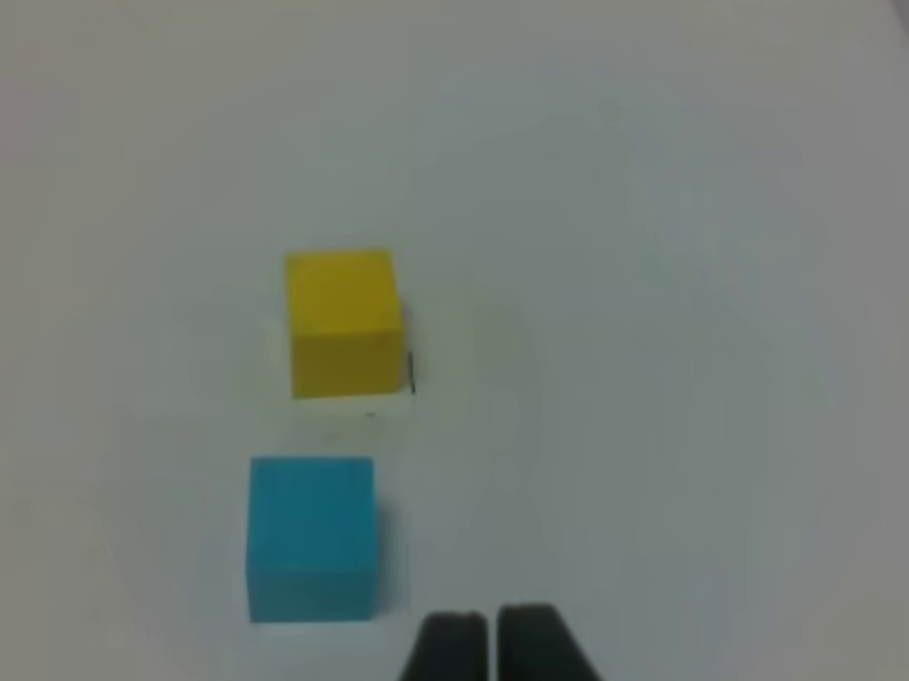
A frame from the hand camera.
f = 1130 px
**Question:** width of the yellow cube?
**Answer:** 0.040 m

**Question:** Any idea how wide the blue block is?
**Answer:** 0.040 m

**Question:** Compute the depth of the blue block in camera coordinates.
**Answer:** 0.354 m

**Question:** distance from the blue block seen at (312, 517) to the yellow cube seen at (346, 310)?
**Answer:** 0.084 m

